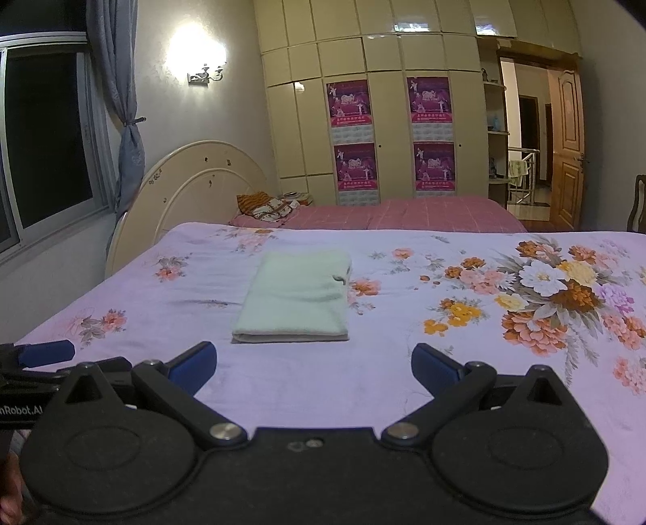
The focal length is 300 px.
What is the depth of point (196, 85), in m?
1.618
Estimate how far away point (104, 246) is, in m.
1.178
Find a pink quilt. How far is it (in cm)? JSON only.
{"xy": [436, 214], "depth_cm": 178.2}
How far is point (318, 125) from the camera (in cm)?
259.6
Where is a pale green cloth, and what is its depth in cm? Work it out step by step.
Position in the image: (297, 298)
Endpoints: (246, 297), (347, 295)
Size in pixels = √((347 − 246)² + (297 − 295)²) = 101 px
Physical size ≈ 18.3 cm
Distance from the camera = focal length × physical size / size in pixels = 300 × 18.3 / 101 = 54.4 cm
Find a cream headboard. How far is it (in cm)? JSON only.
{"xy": [194, 185], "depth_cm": 165.2}
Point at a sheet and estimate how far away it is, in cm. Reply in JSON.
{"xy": [512, 301], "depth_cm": 46.4}
